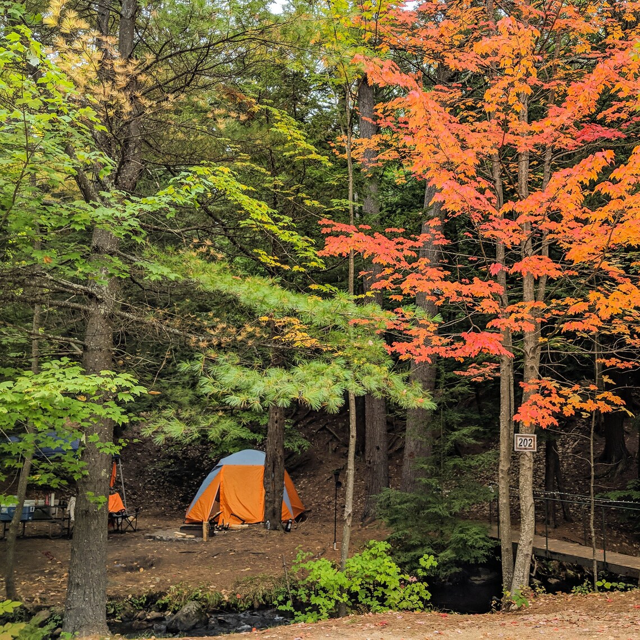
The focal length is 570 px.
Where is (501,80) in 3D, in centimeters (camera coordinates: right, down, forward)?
(217, -287, 687)

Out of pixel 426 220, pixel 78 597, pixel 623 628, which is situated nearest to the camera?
pixel 623 628

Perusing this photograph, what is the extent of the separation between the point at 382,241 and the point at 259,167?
298 centimetres

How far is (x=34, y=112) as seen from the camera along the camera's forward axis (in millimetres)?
5340

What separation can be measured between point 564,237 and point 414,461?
16.8 ft

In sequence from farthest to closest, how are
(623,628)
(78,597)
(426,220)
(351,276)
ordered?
(426,220) > (351,276) > (78,597) > (623,628)

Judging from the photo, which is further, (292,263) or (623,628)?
(292,263)

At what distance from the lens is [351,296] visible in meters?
6.90

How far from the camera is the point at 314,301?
6.53 metres

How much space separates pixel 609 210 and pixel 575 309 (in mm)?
1069

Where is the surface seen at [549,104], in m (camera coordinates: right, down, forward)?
(3.03, -2.85, 7.57)

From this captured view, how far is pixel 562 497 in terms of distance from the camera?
1244 cm

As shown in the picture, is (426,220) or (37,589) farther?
(426,220)

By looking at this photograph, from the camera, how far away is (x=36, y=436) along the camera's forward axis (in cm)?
556

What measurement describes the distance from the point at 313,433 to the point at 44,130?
14855 mm

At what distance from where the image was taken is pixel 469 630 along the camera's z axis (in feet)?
19.3

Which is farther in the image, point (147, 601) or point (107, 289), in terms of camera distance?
point (147, 601)

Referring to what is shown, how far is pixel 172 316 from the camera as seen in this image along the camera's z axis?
26.9ft

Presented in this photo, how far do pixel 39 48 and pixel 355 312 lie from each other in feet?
13.1

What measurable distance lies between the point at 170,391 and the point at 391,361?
502 cm

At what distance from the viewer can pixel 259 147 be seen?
29.4 ft

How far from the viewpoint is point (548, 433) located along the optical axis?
11242 millimetres

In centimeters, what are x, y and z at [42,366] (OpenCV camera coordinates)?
(-271, 46, 560)
